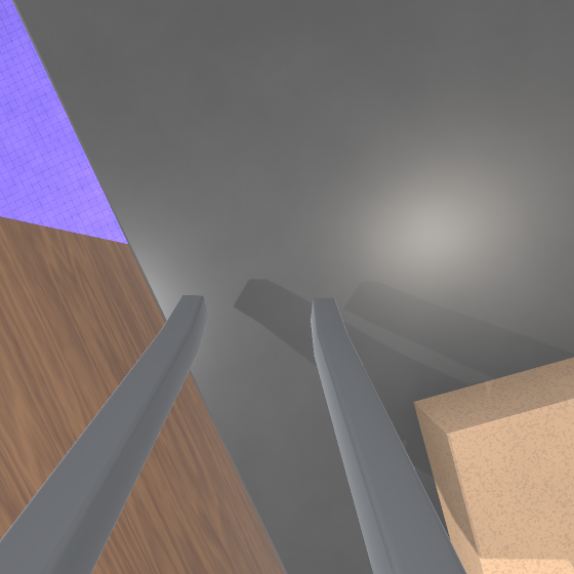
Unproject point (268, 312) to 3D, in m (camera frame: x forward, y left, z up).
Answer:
(0.147, 0.010, -0.013)

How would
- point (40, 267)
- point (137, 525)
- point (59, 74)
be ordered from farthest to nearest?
1. point (40, 267)
2. point (137, 525)
3. point (59, 74)

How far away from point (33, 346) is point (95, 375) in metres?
0.117

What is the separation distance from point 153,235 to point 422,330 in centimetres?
15.1

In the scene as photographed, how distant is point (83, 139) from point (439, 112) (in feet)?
0.608

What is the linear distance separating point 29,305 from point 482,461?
0.585 metres

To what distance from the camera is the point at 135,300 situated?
734 millimetres

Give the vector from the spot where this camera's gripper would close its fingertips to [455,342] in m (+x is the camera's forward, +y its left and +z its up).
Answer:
(0.024, -0.103, -0.020)

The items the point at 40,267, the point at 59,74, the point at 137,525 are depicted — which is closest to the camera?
the point at 59,74

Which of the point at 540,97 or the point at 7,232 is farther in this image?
the point at 7,232

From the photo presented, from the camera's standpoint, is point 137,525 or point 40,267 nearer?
point 137,525

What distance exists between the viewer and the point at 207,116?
14.4cm

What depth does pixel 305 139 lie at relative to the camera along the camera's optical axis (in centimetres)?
14.5

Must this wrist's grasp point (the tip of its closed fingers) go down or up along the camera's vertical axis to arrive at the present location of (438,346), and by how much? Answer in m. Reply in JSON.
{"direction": "down", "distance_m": 0.022}

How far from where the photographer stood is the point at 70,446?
40.1cm

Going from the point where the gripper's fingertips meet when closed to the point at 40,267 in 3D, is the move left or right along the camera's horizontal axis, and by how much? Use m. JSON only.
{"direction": "left", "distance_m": 0.422}

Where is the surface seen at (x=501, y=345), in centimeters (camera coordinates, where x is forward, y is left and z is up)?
(14.9, -11.5, -3.2)

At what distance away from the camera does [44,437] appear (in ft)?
1.227

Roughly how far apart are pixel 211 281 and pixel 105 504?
9.8 centimetres

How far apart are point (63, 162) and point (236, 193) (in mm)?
1085

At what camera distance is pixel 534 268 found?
14.8 centimetres

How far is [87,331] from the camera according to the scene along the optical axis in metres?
0.528

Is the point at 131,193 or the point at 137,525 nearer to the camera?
the point at 131,193

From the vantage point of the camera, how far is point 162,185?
145mm

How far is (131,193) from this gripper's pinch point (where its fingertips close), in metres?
0.093

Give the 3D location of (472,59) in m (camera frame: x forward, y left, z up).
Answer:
(0.144, -0.096, 0.118)

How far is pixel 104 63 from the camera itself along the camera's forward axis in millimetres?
143
